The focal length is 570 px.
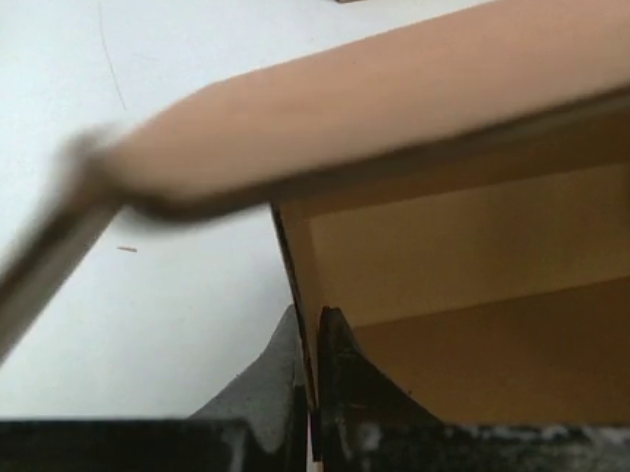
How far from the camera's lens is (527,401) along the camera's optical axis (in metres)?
0.239

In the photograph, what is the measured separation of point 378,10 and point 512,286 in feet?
1.027

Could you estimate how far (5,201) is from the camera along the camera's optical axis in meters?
0.341

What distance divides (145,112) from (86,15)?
16.7 cm

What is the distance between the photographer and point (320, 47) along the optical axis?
453 mm

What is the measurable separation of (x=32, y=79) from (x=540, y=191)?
37.4cm

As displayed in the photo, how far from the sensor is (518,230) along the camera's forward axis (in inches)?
10.16

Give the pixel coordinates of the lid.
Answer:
(464, 89)

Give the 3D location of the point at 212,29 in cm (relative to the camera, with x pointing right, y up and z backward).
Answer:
(-8.5, 17.1, -47.7)

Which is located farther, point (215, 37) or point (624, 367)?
point (215, 37)

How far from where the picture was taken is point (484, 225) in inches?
9.97

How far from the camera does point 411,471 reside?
3.2 centimetres

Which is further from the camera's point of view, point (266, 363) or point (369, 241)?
point (369, 241)

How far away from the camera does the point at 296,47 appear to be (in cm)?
45.5

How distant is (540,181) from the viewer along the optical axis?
249mm

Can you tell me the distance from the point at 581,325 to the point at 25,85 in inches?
16.03

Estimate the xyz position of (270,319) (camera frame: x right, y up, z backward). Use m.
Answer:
(-0.022, -0.041, -0.278)
